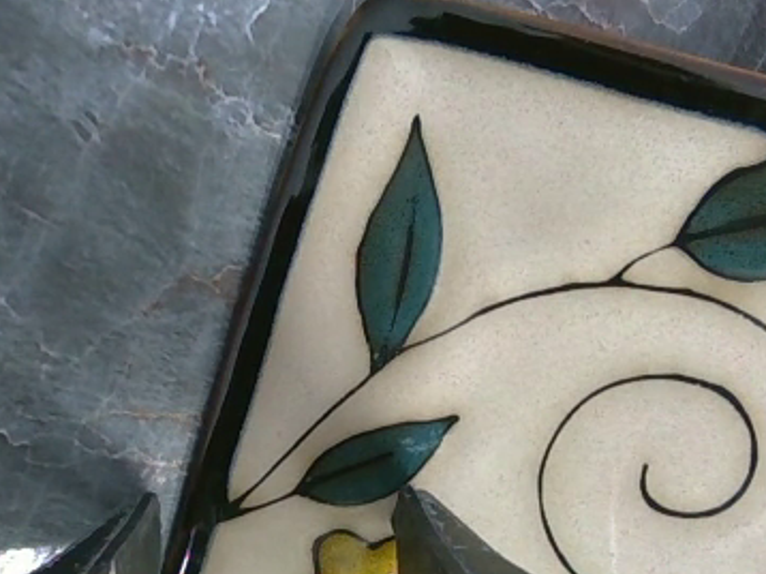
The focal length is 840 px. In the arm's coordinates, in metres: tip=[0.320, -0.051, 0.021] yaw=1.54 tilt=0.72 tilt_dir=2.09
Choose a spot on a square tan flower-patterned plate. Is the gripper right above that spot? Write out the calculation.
Square tan flower-patterned plate: at (610, 296)
Going straight down, the gripper lands at: (274, 512)
Error right in the image ≈ 0.041 m
Error up in the image ≈ 0.041 m
Image right, in the arm's axes = (cos(yaw), sin(yaw)) = (cos(1.54), sin(1.54)) = (0.031, 1.000)
Image up, in the arm's axes = (-sin(yaw), cos(yaw)) = (-1.000, 0.031)
Move = error right * image right + error up * image up = 0.041 * (0.031, 1.000) + 0.041 * (-1.000, 0.031) = (-0.040, 0.042) m
New position = tip + move = (0.320, -0.051) + (-0.040, 0.042) = (0.280, -0.009) m
Length of the move = sqrt((-0.040)^2 + 0.042^2) = 0.058 m
Lined up (within 0.02 m)? 0.058 >= 0.02, so no
